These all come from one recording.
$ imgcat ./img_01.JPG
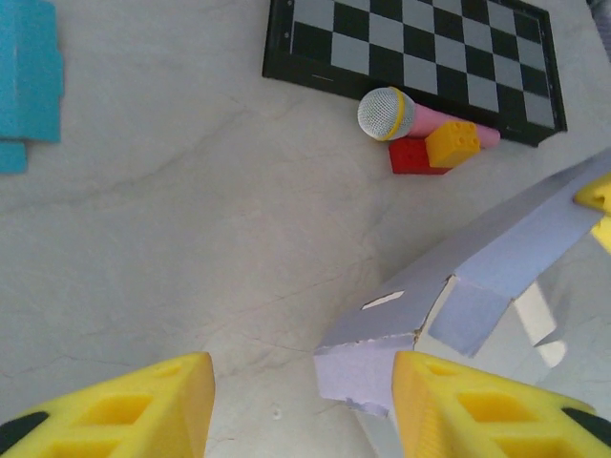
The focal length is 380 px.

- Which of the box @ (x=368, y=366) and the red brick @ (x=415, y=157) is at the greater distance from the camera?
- The red brick
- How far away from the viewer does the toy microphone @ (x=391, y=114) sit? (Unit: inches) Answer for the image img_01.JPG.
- 14.0 inches
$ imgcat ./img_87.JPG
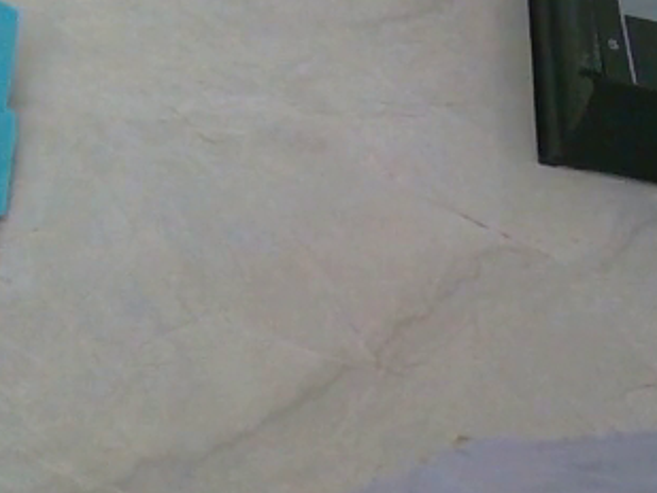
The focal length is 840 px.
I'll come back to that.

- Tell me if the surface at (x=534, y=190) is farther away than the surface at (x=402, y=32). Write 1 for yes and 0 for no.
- 0
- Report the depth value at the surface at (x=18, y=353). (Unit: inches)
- 8.7 inches
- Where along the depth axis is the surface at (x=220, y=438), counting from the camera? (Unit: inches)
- 8.4 inches
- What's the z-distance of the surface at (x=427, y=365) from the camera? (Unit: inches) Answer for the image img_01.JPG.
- 3.1 inches
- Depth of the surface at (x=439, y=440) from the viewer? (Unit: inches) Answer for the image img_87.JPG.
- 8.7 inches
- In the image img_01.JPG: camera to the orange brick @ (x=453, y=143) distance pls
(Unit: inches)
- 13.9 inches
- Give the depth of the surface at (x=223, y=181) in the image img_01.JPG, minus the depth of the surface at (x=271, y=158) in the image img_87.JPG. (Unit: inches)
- 2.2 inches
